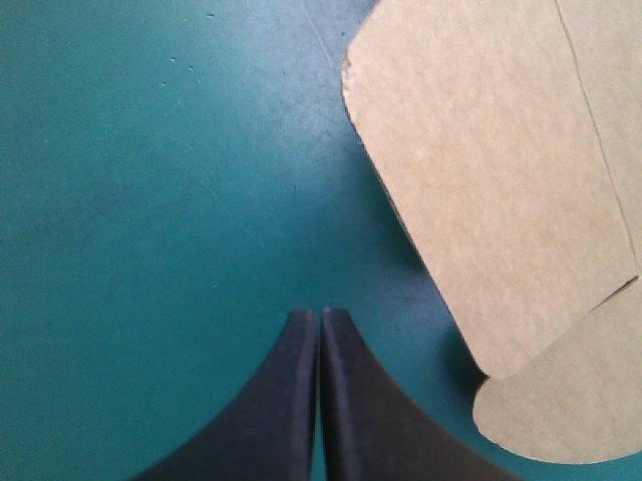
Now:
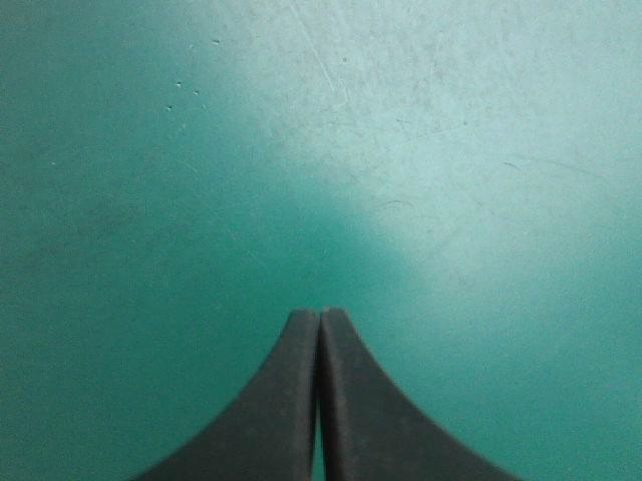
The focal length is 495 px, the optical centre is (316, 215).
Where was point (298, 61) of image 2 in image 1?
[295, 35]
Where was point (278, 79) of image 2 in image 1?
[274, 54]
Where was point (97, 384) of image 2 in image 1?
[94, 363]
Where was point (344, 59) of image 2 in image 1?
[342, 33]
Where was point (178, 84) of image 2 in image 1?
[171, 59]
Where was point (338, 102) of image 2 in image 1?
[336, 78]
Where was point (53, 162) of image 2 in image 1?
[45, 139]
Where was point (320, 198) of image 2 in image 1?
[317, 176]
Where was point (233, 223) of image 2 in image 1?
[229, 202]
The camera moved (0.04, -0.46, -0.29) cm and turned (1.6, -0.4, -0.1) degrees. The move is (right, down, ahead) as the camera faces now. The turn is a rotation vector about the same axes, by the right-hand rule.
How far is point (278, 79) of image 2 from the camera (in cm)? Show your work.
Match in image 1: (274, 54)
Lens distortion: small
With the camera's turn undone = (274, 54) rotated by (-1.6, 0.4, 0.1) degrees = (278, 69)
Disparity in y = 69 - 79 = -10 px
Pixels from centre = 69 - 215 = -146 px
Depth = (focal length * move down - pixels from centre * move ahead) / disparity = (495 * (-0.46) - (-146) * (-0.29)) / (-10) = (-227.7 - 42.34) / (-10) = -270.04 / (-10) = 27.0 cm
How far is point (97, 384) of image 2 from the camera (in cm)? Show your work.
Match in image 1: (94, 363)
Lens distortion: small
With the camera's turn undone = (94, 363) rotated by (-1.6, 0.4, 0.1) degrees = (96, 377)
Disparity in y = 377 - 384 = -7 px, too small to triangulate
Depth by eye ≈ 27.4 cm
